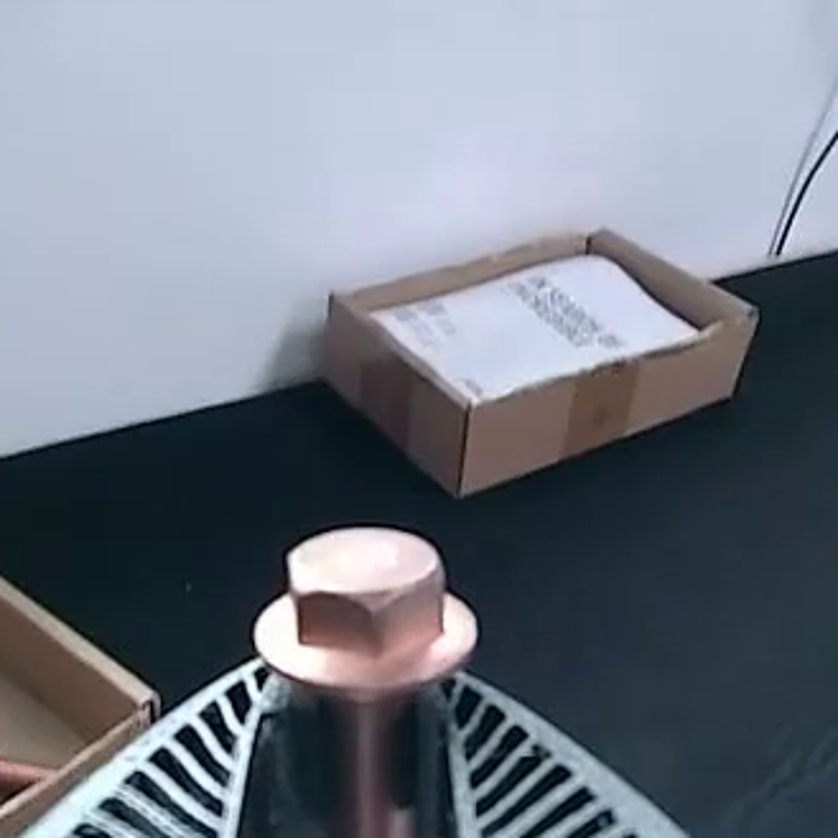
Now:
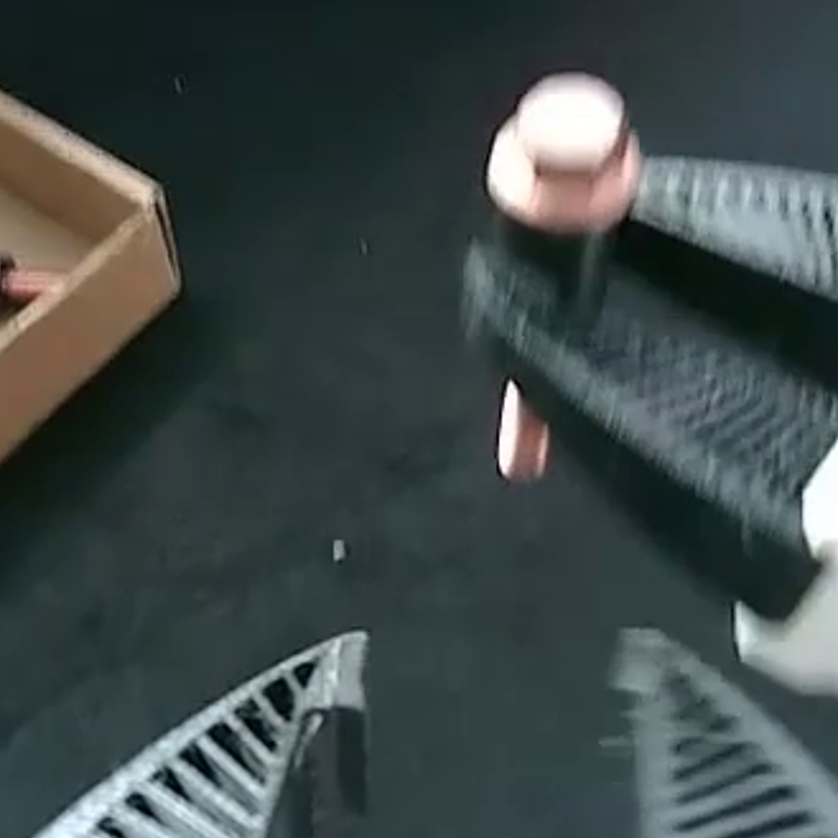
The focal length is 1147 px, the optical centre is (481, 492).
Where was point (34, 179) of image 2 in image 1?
[35, 666]
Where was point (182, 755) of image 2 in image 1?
on the gripper
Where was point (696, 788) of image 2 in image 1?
on the gripper
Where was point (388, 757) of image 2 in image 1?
out of view
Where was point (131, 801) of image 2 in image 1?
on the gripper
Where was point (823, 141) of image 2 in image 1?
[792, 693]
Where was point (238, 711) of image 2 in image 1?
on the gripper
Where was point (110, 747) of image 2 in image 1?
out of view
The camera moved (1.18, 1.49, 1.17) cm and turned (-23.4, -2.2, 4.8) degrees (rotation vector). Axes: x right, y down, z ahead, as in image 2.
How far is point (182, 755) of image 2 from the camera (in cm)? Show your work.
In image 1: it moves with the camera, so can't triangulate
Depth by eye ≈ 10.9 cm
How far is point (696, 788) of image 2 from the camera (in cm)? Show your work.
In image 1: it moves with the camera, so can't triangulate
Depth by eye ≈ 10.3 cm
